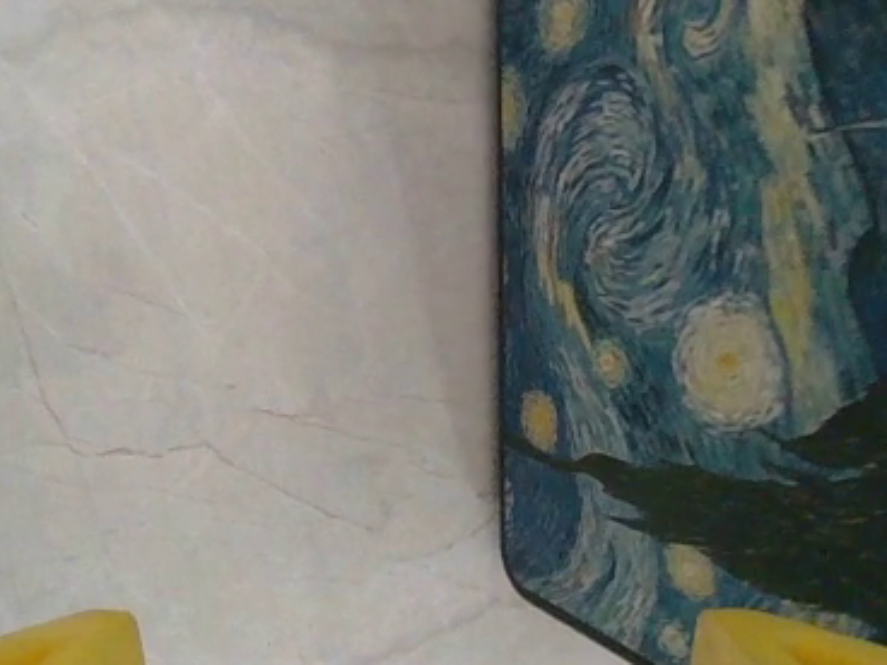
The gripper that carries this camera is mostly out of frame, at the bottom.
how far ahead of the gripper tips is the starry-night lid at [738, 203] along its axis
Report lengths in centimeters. Estimated 12.2 centimeters.
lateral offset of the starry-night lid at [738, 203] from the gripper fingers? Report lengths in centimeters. Roughly 7.0 centimeters right.
